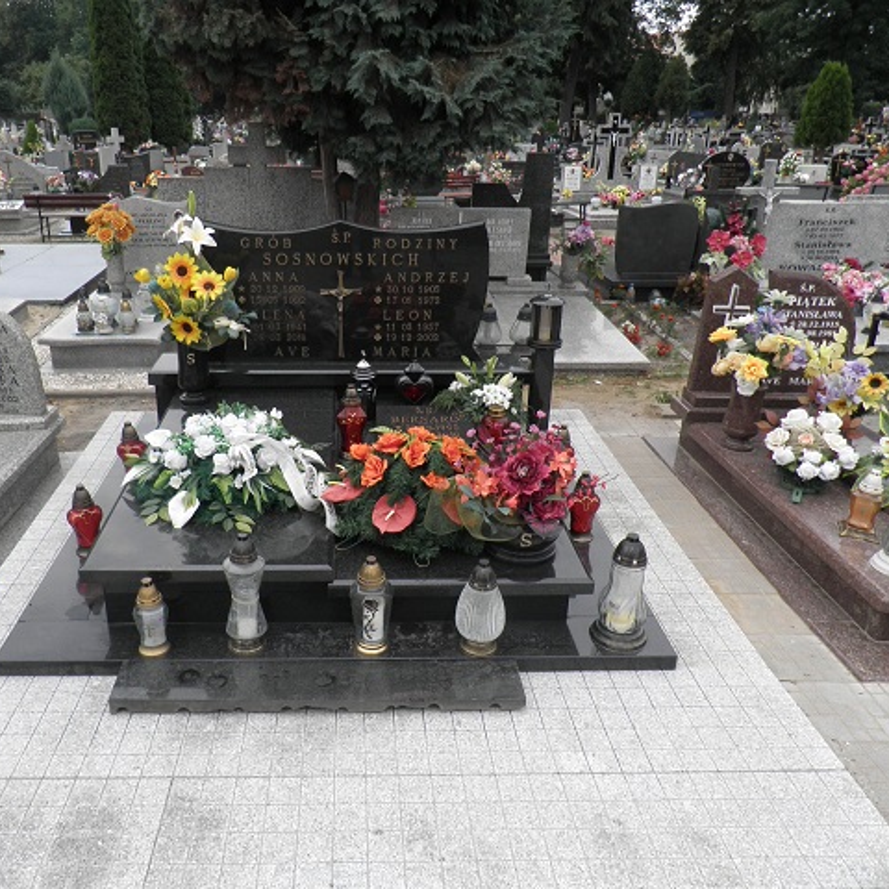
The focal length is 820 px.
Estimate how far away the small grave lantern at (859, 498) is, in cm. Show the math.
Edges: (873, 468), (856, 537)
Physical size ≈ 25.0 cm
Size in pixels = √((873 - 856)² + (537 - 468)²) = 71 px
Distance = focal length × physical size / size in pixels = 820 × 25.0 / 71 = 288.7 cm
